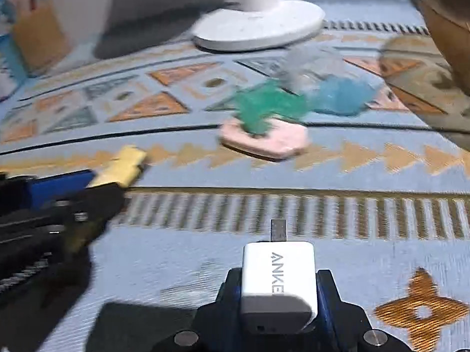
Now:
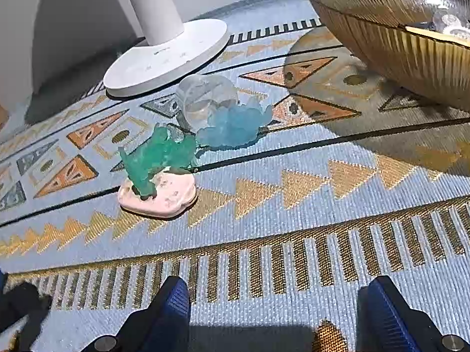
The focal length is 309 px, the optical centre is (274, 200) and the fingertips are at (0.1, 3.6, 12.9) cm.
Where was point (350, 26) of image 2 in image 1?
[458, 36]
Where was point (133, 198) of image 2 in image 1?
[241, 135]
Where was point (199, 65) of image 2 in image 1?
[294, 39]
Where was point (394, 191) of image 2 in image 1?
out of view
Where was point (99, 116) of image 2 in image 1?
[187, 62]
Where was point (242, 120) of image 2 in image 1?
[352, 93]
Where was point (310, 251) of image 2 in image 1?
[409, 210]
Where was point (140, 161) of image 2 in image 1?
[253, 103]
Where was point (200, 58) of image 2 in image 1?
[297, 32]
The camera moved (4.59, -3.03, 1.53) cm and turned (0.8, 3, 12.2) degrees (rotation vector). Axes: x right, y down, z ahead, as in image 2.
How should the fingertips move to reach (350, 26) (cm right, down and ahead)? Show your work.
Same point in image 1: (458, 36)
Lens distortion: too large to triangulate
Depth ≈ 13.8 cm
Right of the camera ≈ 3.9 cm
Down from the camera ≈ -9.0 cm
Offset = (right, down, depth) − fingertips = (3.9, -9.0, 13.8) − (0.1, 3.6, 12.9) = (3.8, -12.6, 0.9) cm
Between the fingers? no
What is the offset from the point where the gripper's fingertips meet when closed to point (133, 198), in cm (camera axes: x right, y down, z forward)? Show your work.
Same point in image 1: (241, 135)
Lens distortion: too large to triangulate
Depth ≈ 17.2 cm
Right of the camera ≈ -8.5 cm
Down from the camera ≈ -0.1 cm
Offset = (right, down, depth) − fingertips = (-8.5, -0.1, 17.2) − (0.1, 3.6, 12.9) = (-8.6, -3.7, 4.3) cm
Between the fingers? no
